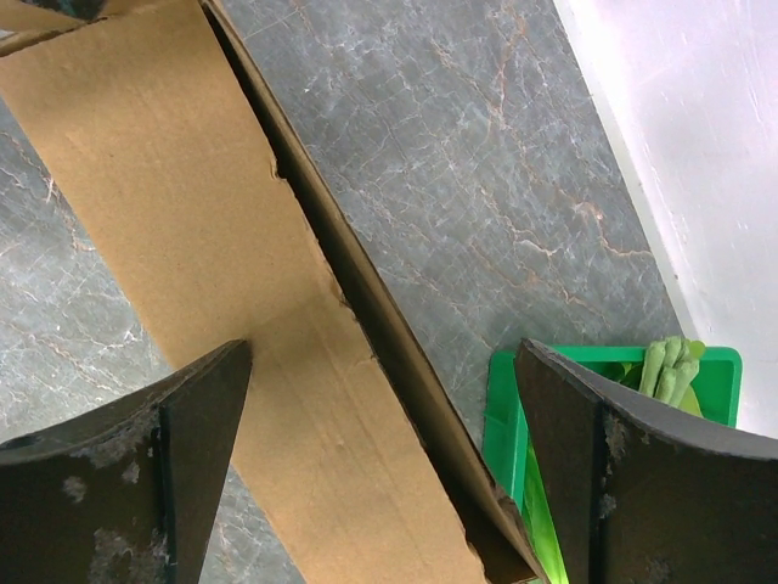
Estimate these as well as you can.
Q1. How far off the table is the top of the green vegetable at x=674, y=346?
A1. 8.5 cm

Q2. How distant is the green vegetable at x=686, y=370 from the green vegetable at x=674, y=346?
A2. 2.3 cm

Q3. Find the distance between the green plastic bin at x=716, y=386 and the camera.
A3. 43.5 cm

